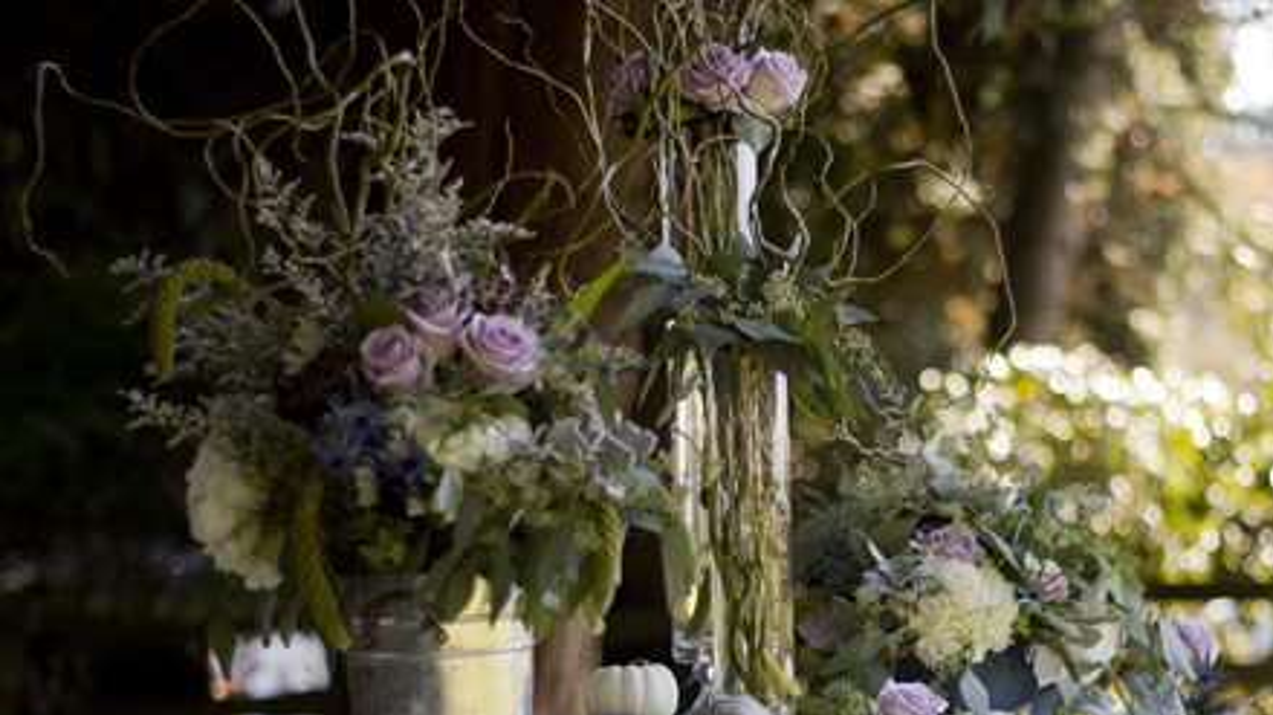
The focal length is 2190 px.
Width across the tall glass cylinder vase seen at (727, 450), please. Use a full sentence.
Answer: For the tall glass cylinder vase seen at (727, 450), the width is 0.10 metres.
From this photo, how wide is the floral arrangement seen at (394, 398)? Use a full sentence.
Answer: In reality, the floral arrangement seen at (394, 398) is 0.40 metres wide.
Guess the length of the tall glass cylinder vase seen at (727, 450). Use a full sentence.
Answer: A ruler laid along the tall glass cylinder vase seen at (727, 450) would read about 0.49 metres.
